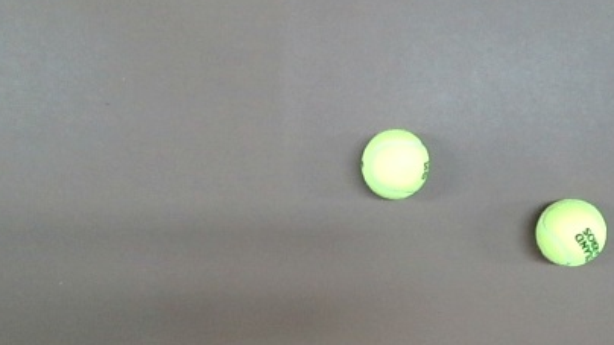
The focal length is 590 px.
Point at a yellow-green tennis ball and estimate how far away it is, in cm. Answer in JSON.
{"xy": [397, 155], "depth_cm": 56.5}
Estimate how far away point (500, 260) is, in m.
0.63
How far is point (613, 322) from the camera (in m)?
0.64
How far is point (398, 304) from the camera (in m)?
0.64
